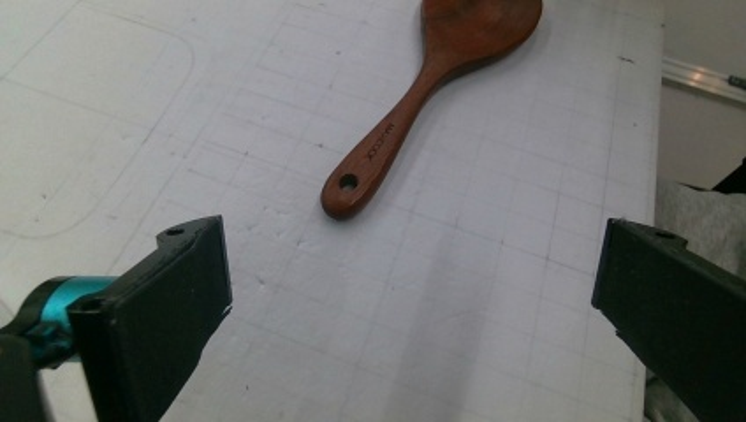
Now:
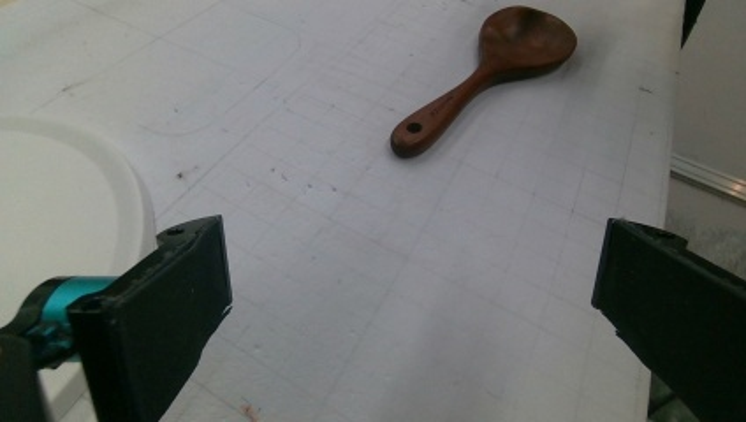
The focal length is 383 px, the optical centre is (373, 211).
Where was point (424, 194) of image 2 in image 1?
[371, 268]
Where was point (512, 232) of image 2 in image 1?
[479, 304]
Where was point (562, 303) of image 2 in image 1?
[540, 391]
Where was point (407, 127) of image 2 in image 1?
[339, 182]
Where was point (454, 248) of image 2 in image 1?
[413, 341]
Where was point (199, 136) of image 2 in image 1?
[81, 232]
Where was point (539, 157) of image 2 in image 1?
[505, 185]
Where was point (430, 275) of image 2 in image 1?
[387, 383]
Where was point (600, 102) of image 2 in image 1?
[574, 88]
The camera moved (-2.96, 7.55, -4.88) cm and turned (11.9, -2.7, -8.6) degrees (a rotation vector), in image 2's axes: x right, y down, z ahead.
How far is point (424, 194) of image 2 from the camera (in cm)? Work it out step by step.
Same point in image 1: (371, 268)
Lens distortion: small
Without the rotation = (371, 268) rotated by (-11.9, 2.7, 8.6) degrees = (374, 353)
Disparity in y = 353 - 194 = 159 px
Pixels from centre = 353 - 211 = 142 px
Depth = (focal length * move down - pixels from centre * move ahead) / disparity = (383 * 7.55 - 142 * (-4.88)) / 159 = (2891.65 - (-692.96)) / 159 = 3584.61 / 159 = 22.5 cm
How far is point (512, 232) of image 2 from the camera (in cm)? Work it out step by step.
Same point in image 1: (479, 304)
Lens distortion: small
Without the rotation = (479, 304) rotated by (-11.9, 2.7, 8.6) degrees = (485, 414)
Disparity in y = 414 - 232 = 182 px
Pixels from centre = 414 - 211 = 203 px
Depth = (focal length * move down - pixels from centre * move ahead) / disparity = (383 * 7.55 - 203 * (-4.88)) / 182 = (2891.65 - (-990.64)) / 182 = 3882.29 / 182 = 21.3 cm
